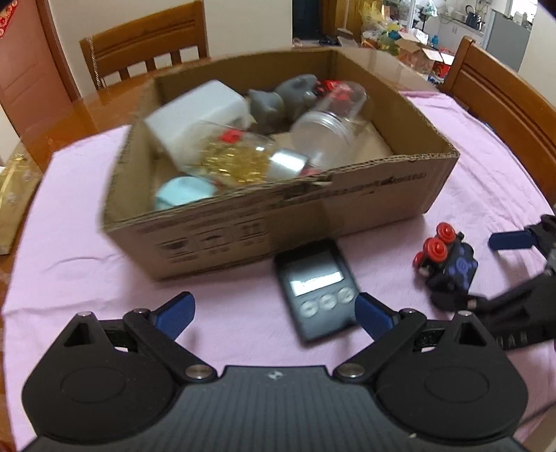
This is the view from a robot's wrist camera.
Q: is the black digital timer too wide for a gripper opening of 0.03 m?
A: yes
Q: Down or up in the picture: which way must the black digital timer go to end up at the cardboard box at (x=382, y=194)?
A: up
